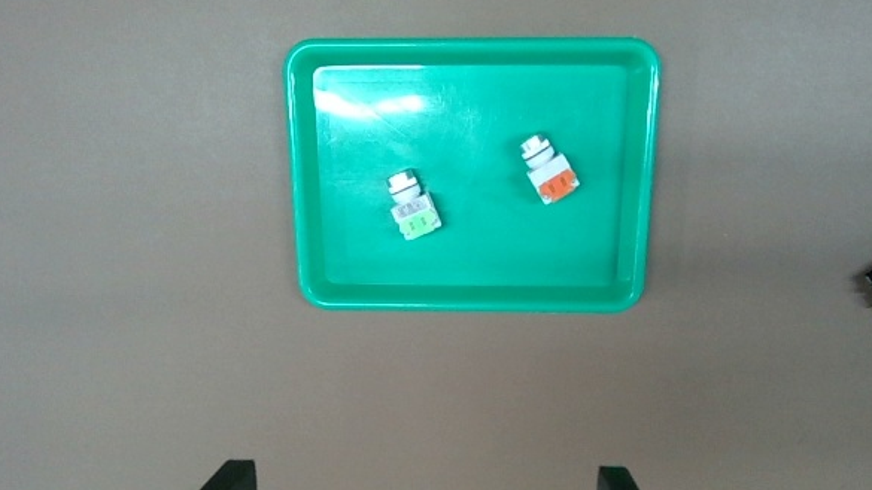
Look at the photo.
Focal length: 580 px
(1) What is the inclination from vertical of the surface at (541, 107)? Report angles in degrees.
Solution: 90
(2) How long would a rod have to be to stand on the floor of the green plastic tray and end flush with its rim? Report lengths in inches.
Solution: 0.9
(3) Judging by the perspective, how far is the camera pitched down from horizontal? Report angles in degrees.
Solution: 78
